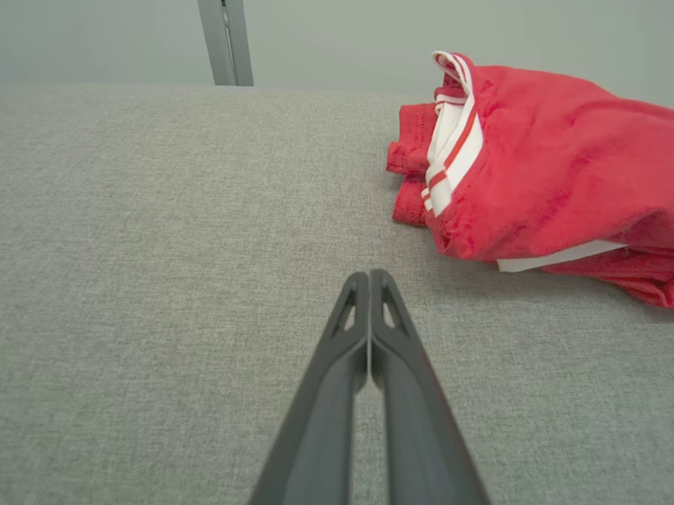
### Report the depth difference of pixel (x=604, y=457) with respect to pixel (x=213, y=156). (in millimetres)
About -134 mm.

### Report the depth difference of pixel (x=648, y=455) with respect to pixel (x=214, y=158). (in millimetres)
About -133 mm.

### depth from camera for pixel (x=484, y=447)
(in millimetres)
About 138 mm.

